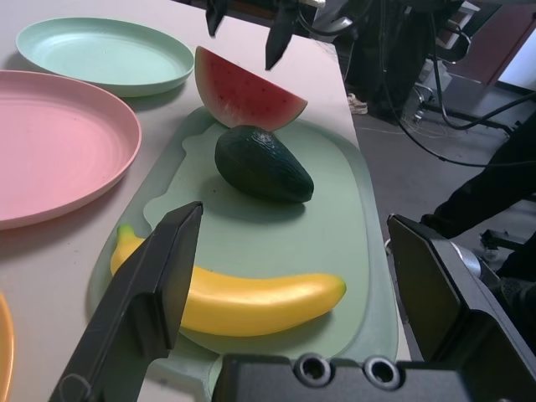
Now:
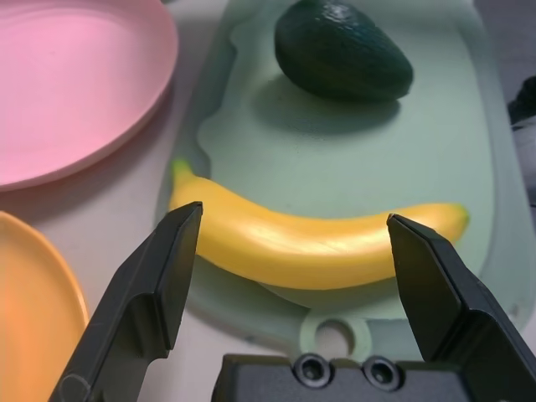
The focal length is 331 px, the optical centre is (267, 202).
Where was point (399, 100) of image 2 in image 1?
[304, 203]
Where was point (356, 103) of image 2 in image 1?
[273, 202]
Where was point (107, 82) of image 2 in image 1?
[72, 160]
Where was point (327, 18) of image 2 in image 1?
[254, 140]
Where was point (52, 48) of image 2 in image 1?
[28, 127]
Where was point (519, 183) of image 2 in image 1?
[386, 270]
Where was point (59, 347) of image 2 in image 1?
out of view
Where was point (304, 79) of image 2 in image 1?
[235, 179]
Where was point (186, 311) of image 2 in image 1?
hidden
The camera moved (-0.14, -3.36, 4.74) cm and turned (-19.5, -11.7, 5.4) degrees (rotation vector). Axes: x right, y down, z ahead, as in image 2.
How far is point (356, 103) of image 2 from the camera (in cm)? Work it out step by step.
Same point in image 1: (273, 202)
Lens distortion: small
Without the rotation = (273, 202) rotated by (19.5, 11.7, -5.4) degrees = (339, 79)
Parallax in y = 79 − 103 = -24 px
Pixels from centre = 79 − 202 = -123 px
Depth = (focal length × move down − pixels from centre × move ahead) ÷ parallax = (331 × (-3.36) − (-123) × 4.74) ÷ (-24) = (-1112.16 − (-583.02)) ÷ (-24) = -529.14 ÷ (-24) = 22.0 cm
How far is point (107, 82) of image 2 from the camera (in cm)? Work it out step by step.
Same point in image 1: (72, 160)
Lens distortion: small
Without the rotation = (72, 160) rotated by (19.5, 11.7, -5.4) degrees = (133, 62)
Parallax in x = 133 − 107 = 26 px
Pixels from centre = 133 − 267 = -134 px
Depth = (focal length × move right − pixels from centre × move ahead) ÷ parallax = (331 × (-0.14) − (-134) × 4.74) ÷ 26 = (-46.34 − (-635.16)) ÷ 26 = 588.82 ÷ 26 = 22.6 cm
